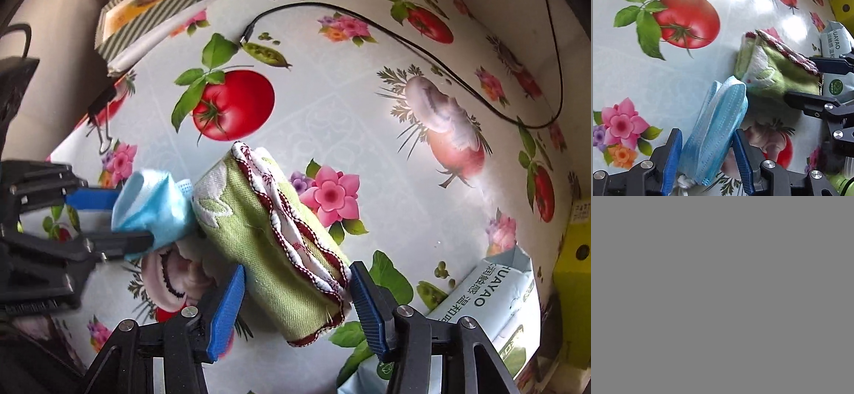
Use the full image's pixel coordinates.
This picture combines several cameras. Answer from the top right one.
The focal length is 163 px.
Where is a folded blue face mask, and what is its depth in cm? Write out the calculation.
Location: (716, 126)
Opposite edges: (694, 126), (731, 143)
Size in the image = √((731 − 694)² + (143 − 126)²) = 41 px
Actual size ≈ 2.9 cm
Depth = focal length × actual size / size in the image = 163 × 2.9 / 41 = 11.5 cm
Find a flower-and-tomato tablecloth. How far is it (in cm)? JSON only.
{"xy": [628, 63], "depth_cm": 12.3}
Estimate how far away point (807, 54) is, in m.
0.20
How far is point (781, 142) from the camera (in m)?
0.16
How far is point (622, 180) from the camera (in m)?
0.07
